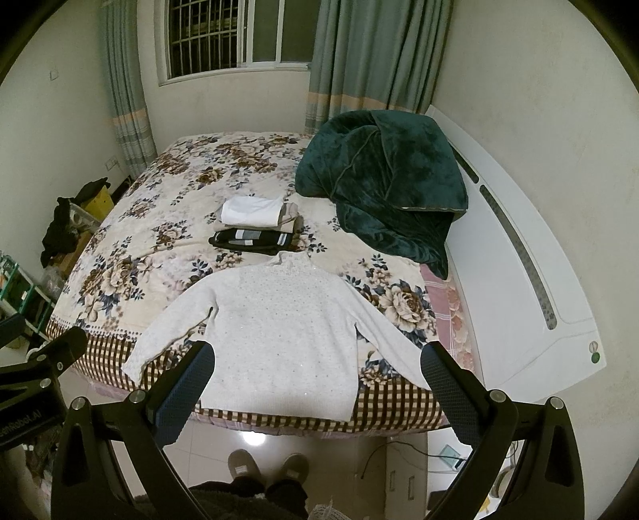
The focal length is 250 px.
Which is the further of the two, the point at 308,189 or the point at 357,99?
the point at 357,99

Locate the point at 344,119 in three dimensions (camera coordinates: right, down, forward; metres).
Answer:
(0.152, -0.840, 1.182)

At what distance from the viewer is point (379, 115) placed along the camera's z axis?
110.4 centimetres

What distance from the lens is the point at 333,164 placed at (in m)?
1.064

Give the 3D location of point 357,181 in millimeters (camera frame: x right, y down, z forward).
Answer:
(180, -396, 1039)

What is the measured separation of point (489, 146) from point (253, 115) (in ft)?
5.504

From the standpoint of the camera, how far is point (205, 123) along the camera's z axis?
5.494 feet

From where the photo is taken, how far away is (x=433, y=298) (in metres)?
0.879

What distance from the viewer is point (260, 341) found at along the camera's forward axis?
2.300 feet

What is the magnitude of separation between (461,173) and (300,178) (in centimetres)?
80.9

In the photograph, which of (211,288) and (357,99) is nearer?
(211,288)

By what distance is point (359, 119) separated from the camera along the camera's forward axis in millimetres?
1156

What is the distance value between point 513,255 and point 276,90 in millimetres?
1834

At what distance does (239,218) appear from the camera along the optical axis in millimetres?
791

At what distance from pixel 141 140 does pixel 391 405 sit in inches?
102.82

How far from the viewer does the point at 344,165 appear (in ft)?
3.465
